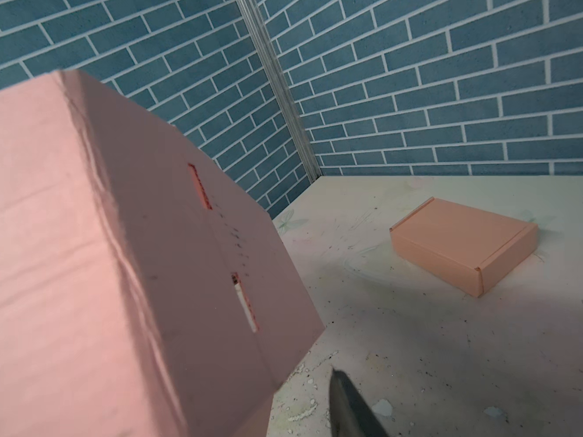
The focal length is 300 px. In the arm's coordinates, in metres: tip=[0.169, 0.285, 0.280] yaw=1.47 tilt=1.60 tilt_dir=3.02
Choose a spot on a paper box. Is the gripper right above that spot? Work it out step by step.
Paper box: pixel (90, 270)
Where the gripper would land: (260, 388)
Error right in the picture ≈ -0.011 m
Error up in the picture ≈ -0.012 m, ignoring height (the point only appears above the landing spot because of the viewpoint)
Picture right, in the arm's axes = (cos(yaw), sin(yaw)) = (cos(1.47), sin(1.47)) = (0.101, 0.995)
Picture up, in the arm's axes = (-sin(yaw), cos(yaw)) = (-0.995, 0.101)
Move = error right × picture right + error up × picture up = -0.011 × (0.101, 0.995) + (-0.012) × (-0.995, 0.101) = (0.011, -0.012) m
Target = tip + move = (0.169, 0.285) + (0.011, -0.012) = (0.180, 0.273) m
Distance to move = √(0.011² + (-0.012)²) = 0.016 m
Lined up (within 0.02 m)? 0.016 < 0.02, so yes
